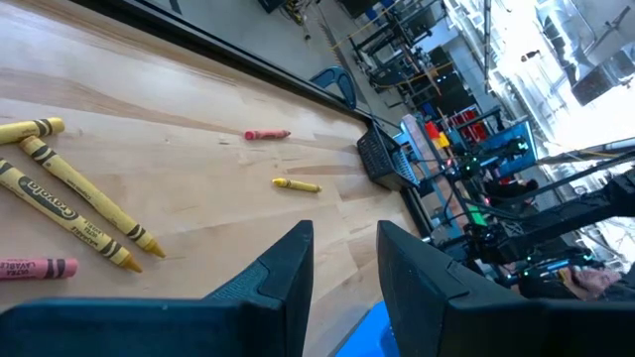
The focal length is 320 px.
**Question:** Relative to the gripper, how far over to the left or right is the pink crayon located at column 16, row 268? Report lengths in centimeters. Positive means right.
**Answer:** -14.0

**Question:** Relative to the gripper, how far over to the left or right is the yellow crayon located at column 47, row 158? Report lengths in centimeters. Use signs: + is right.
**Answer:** -15.3

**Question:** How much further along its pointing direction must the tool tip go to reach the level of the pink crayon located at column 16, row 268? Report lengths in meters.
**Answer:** 0.018

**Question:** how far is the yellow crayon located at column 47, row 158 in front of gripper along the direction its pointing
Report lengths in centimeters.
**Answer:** 6.3

